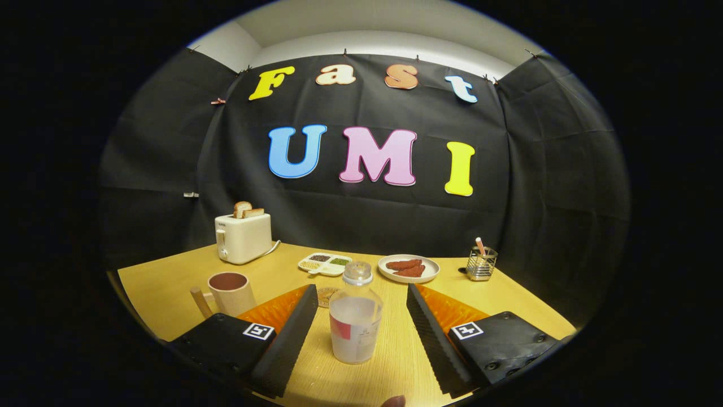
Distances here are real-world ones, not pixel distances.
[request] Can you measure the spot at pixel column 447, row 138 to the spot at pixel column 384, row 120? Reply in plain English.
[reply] roughly 32.3cm
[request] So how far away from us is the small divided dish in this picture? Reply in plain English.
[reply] About 49.9cm from the camera.
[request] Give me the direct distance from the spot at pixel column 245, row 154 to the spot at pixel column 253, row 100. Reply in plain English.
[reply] About 45.7cm, straight-line.
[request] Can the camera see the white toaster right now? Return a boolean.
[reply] true
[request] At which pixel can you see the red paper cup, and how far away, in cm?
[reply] I can't tell, because I don't see any red paper cup.
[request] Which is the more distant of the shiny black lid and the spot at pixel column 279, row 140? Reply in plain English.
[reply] The camera can't see the shiny black lid from here.
